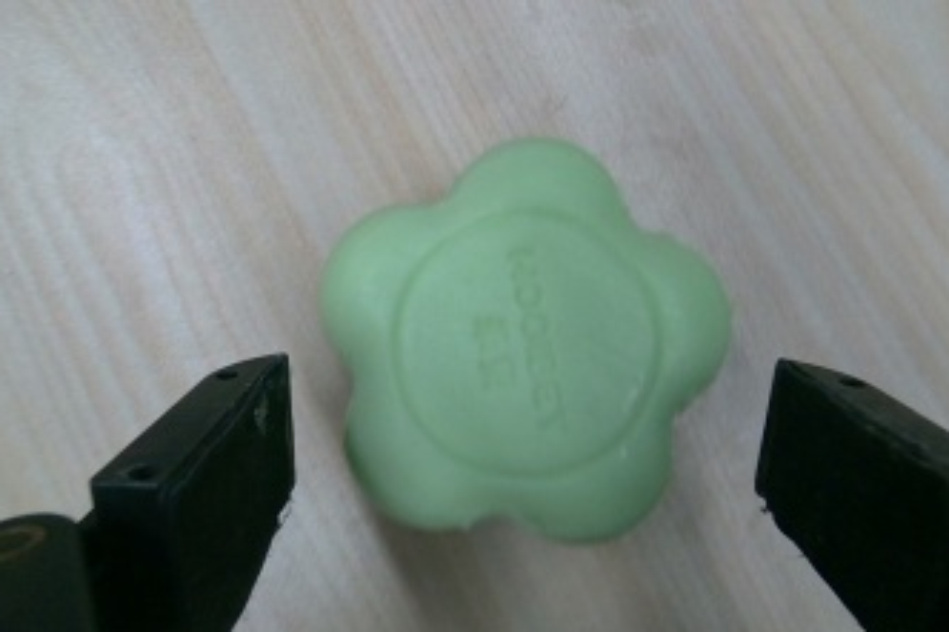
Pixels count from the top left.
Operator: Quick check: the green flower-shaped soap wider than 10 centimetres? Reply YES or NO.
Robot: NO.
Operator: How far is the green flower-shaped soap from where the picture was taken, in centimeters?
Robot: Approx. 9 centimetres.
